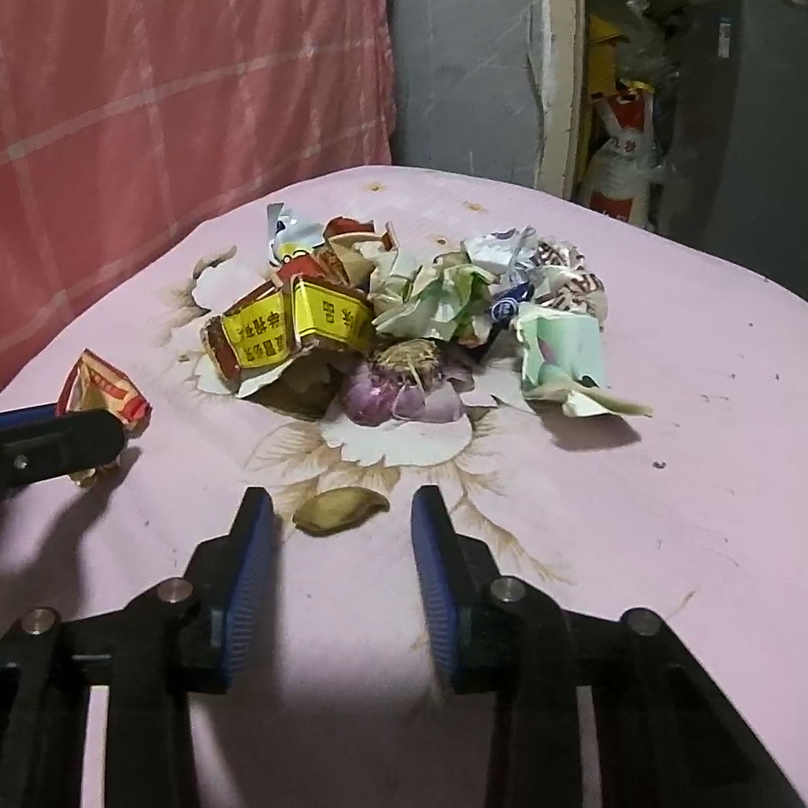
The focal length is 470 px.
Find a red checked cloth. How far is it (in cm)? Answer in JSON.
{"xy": [82, 96], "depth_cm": 21.2}
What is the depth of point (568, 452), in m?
0.13
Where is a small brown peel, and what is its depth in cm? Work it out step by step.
Pixel: (339, 507)
Edge pixels: (294, 524), (384, 495)
Apparent size = sqrt((384 - 294)**2 + (524 - 495)**2) = 95 px
Physical size ~ 2.6 cm
Distance = focal length * physical size / apparent size = 470 * 2.6 / 95 = 12.9 cm
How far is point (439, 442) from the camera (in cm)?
14.0
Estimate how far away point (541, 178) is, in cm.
58.6
